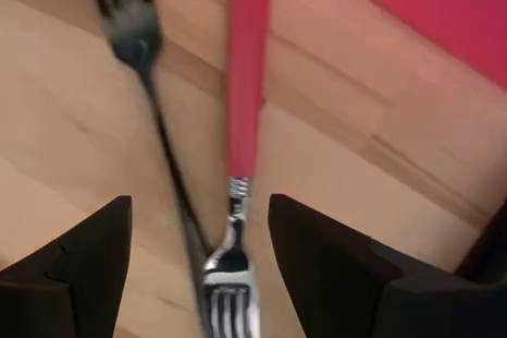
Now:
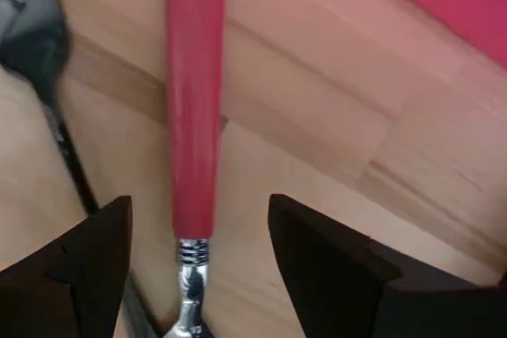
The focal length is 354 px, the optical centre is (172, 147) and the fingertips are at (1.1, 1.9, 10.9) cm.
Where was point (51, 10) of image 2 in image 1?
[150, 20]
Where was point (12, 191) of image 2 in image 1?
[117, 144]
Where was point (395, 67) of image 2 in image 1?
[390, 66]
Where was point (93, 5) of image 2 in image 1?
[179, 20]
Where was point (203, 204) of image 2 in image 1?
[248, 155]
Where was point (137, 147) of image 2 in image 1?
[204, 116]
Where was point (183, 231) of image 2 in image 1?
[233, 173]
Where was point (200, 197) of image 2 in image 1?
[246, 150]
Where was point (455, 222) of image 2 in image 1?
[441, 187]
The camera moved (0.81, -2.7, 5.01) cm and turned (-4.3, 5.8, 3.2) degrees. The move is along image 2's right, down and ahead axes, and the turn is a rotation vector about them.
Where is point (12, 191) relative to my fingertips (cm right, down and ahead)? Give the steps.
Match in image 1: (117, 144)
Lens distortion: small
With the camera's turn undone = (117, 144) rotated by (4.3, -5.8, -3.2) degrees = (79, 121)
Disparity in y = 121 - 191 = -70 px
Pixels from centre = 121 - 147 = -26 px
Depth = (focal length * move down - pixels from centre * move ahead) / disparity = (354 * (-2.7) - (-26) * 5.01) / (-70) = (-955.8 - (-130.26)) / (-70) = -825.54 / (-70) = 11.8 cm
Right of the camera = (x - centre x) * depth / focal length = (12 - 172) * 11.8 / 354 = -5.3 cm
Down from the camera = (y - centre y) * depth / focal length = (191 - 147) * 11.8 / 354 = 1.5 cm
From the fingertips = (right, down, depth) - fingertips = (-5.3, 1.5, 11.8) - (1.1, 1.9, 10.9) = (-6.4, -0.4, 0.9) cm
Between the fingers? no
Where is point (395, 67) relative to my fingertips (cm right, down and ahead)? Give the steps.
Match in image 1: (390, 66)
Lens distortion: small
With the camera's turn undone = (390, 66) rotated by (4.3, -5.8, -3.2) degrees = (342, 32)
Disparity in x = 342 - 395 = -53 px
Pixels from centre = 342 - 172 = 170 px
Depth = (focal length * move right - pixels from centre * move ahead) / disparity = (354 * 0.81 - 170 * 5.01) / (-53) = (286.74 - 851.7) / (-53) = -564.96 / (-53) = 10.7 cm
Right of the camera = (x - centre x) * depth / focal length = (395 - 172) * 10.7 / 354 = 6.7 cm
Down from the camera = (y - centre y) * depth / focal length = (67 - 147) * 10.7 / 354 = -2.4 cm
From the fingertips = (right, down, depth) - fingertips = (6.7, -2.4, 10.7) - (1.1, 1.9, 10.9) = (5.6, -4.3, -0.2) cm
Between the fingers? no
